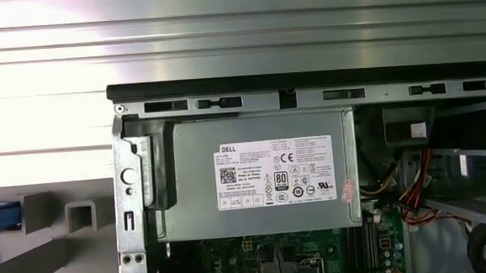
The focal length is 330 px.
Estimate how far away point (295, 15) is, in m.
0.381
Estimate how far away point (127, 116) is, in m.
0.205
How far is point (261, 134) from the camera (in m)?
0.217
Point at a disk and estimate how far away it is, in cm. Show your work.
Location: (1, 216)
Endpoints: (0, 203), (2, 230)
Size in the image = sqrt((2 - 0)^2 + (230 - 203)^2) = 27 px
Physical size: about 2.6 cm
Distance = focal length * physical size / size in the image = 330 * 2.6 / 27 = 31.8 cm
